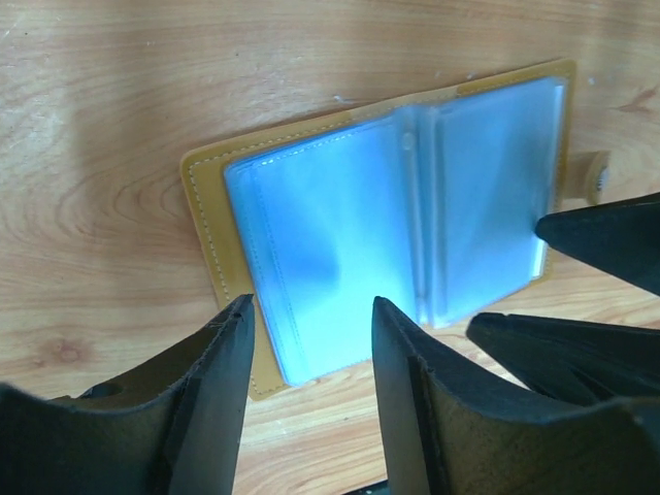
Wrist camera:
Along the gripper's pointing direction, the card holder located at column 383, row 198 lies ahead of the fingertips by 4 cm.
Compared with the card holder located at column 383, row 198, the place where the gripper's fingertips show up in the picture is lower.
